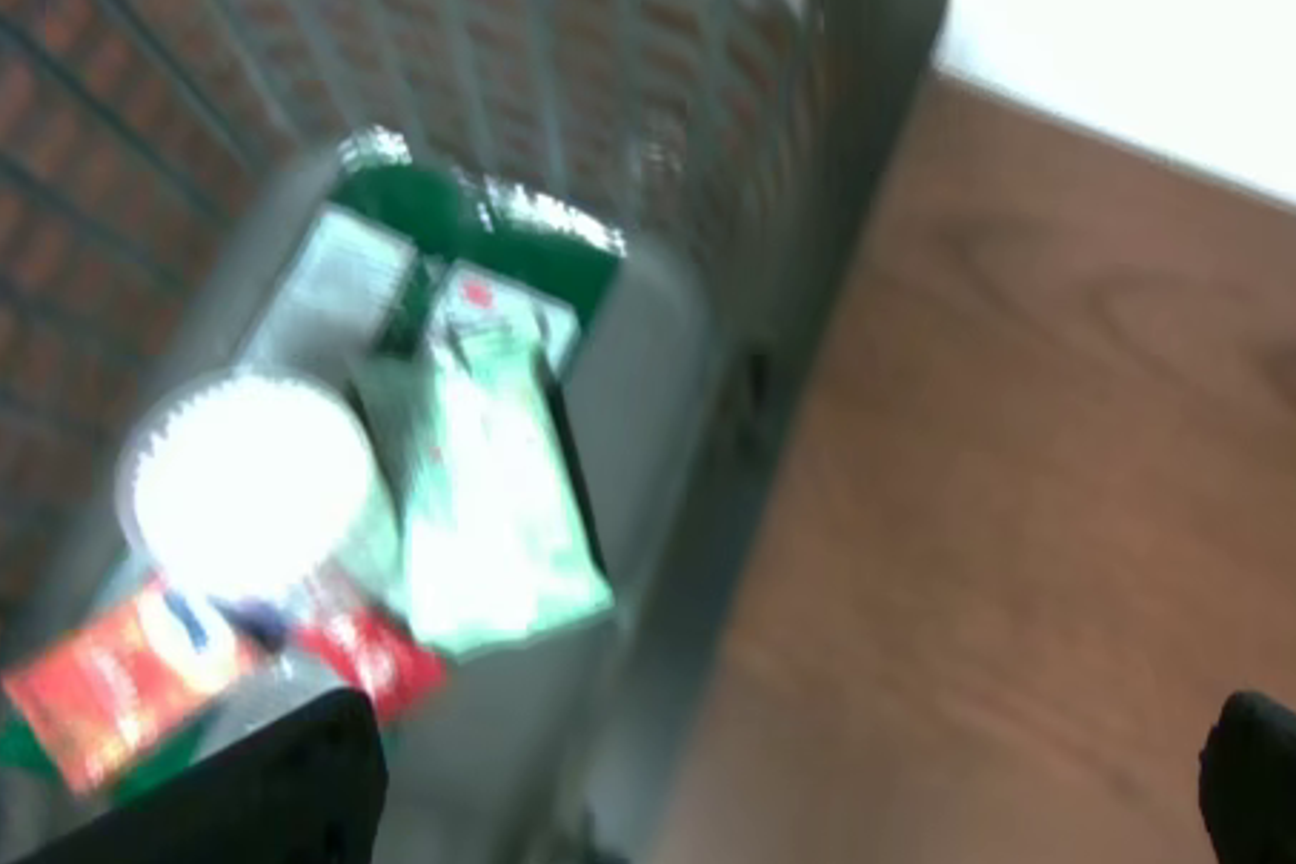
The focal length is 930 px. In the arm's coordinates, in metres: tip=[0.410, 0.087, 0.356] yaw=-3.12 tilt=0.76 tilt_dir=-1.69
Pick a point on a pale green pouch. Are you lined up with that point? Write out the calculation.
Pale green pouch: pixel (502, 573)
Spot straight below the gripper: (679, 700)
Error right in the picture: about -0.078 m
Error up in the picture: about 0.052 m
Picture right, in the arm's axes = (cos(yaw), sin(yaw)) = (cos(-3.12), sin(-3.12)) = (-1.000, -0.022)
Picture up, in the arm's axes = (-sin(yaw), cos(yaw)) = (0.022, -1.000)
Move = error right * picture right + error up * picture up = -0.078 * (-1.000, -0.022) + 0.052 * (0.022, -1.000) = (0.079, -0.050) m
New position = tip + move = (0.410, 0.087) + (0.079, -0.050) = (0.489, 0.037) m
Distance to move = sqrt(0.079^2 + (-0.050)^2) = 0.093 m
Lined up (within 0.02 m)? 0.093 >= 0.02, so no
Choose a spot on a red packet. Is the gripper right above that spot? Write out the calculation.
Red packet: pixel (133, 673)
Spot straight below the gripper: (679, 700)
Error right in the picture: about -0.210 m
Error up in the picture: about 0.009 m
Picture right, in the arm's axes = (cos(yaw), sin(yaw)) = (cos(-3.12), sin(-3.12)) = (-1.000, -0.022)
Picture up, in the arm's axes = (-sin(yaw), cos(yaw)) = (0.022, -1.000)
Move = error right * picture right + error up * picture up = -0.210 * (-1.000, -0.022) + 0.009 * (0.022, -1.000) = (0.210, -0.004) m
New position = tip + move = (0.410, 0.087) + (0.210, -0.004) = (0.620, 0.083) m
Distance to move = sqrt(0.210^2 + (-0.004)^2) = 0.210 m
Lined up (within 0.02 m)? 0.210 >= 0.02, so no
